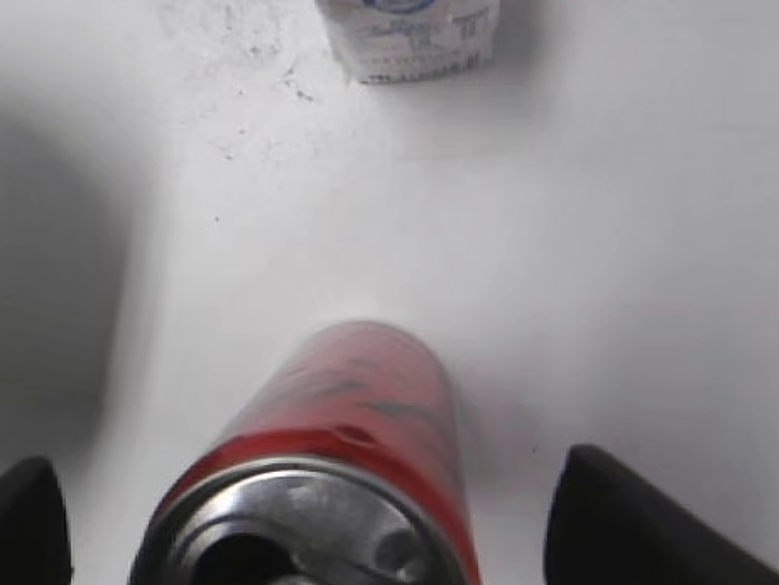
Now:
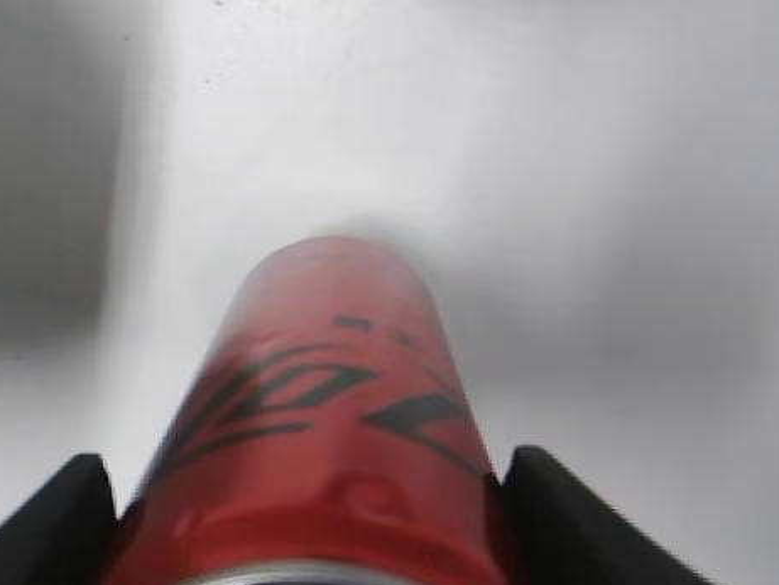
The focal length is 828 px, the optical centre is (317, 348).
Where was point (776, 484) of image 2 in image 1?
hidden
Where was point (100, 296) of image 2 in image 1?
[104, 408]
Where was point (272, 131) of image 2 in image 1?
[269, 262]
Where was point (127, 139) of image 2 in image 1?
[141, 267]
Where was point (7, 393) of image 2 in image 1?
hidden
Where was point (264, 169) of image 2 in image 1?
[260, 296]
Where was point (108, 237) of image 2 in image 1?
[117, 353]
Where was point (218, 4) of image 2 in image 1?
[228, 157]
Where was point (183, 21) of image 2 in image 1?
[197, 170]
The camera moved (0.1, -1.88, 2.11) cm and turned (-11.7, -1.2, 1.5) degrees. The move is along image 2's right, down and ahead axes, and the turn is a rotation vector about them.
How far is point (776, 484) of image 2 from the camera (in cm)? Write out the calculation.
Same point in image 1: hidden, so can't triangulate
Estimated depth ≈ 24.1 cm
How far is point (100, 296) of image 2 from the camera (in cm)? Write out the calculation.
Same point in image 1: (104, 408)
Lens distortion: small
Corrected for the turn = (104, 408) rotated by (11.7, 1.2, -1.5) degrees = (121, 244)
Parallax in y = 244 − 296 = -52 px
Pixels from centre = 244 − 348 = -104 px
Depth = (focal length × move down − pixels from centre × move ahead) ÷ parallax = (828 × (-1.88) − (-104) × 2.11) ÷ (-52) = (-1556.64 − (-219.44)) ÷ (-52) = -1337.2 ÷ (-52) = 25.7 cm
